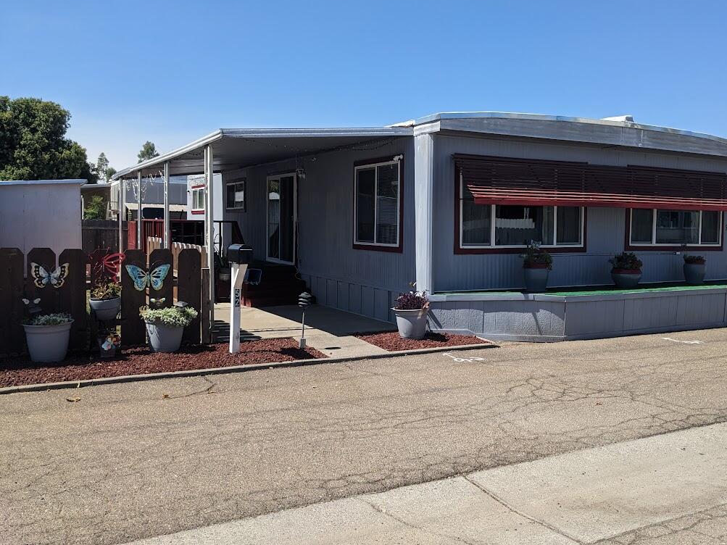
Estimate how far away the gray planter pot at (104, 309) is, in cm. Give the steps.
Edges: (90, 308), (120, 308)
True span: about 36.7 cm
Span in the image = 120 - 90 = 30 px
Focal length: about 680 px
Depth = focal length * true span / span in the image = 680 * 36.7 / 30 = 831.9 cm
